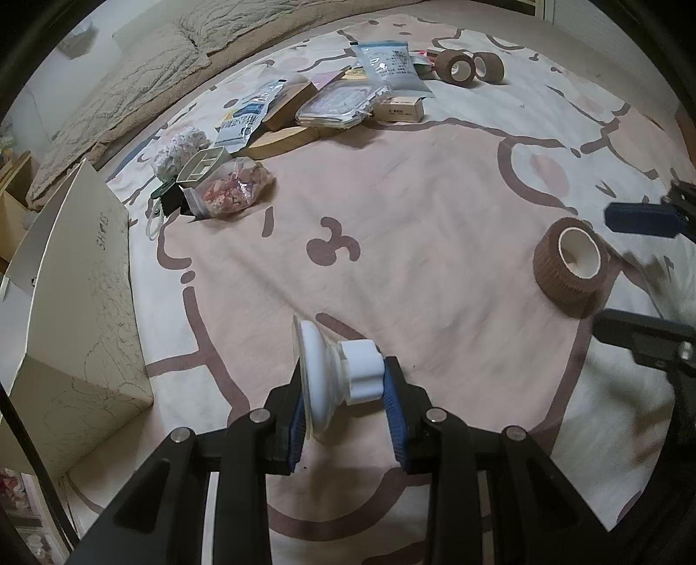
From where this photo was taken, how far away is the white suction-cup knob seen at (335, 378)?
9.9 cm
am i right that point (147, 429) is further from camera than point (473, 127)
no
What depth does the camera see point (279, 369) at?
13.6 cm
